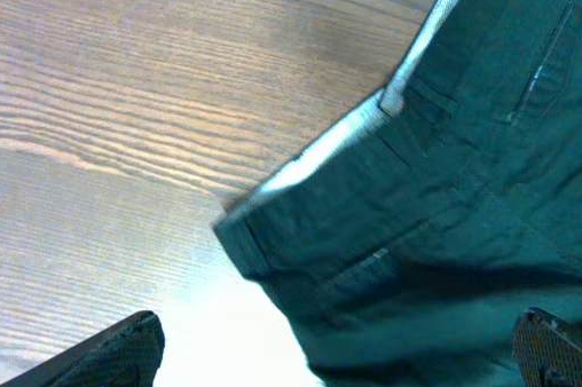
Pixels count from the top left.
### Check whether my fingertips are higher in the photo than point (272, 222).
no

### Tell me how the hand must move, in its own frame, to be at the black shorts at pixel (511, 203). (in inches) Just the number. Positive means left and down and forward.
[-6.3, 3.4, 9.4]

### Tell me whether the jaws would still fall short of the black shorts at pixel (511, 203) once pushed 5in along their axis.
yes

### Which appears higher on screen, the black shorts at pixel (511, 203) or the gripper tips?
the black shorts at pixel (511, 203)

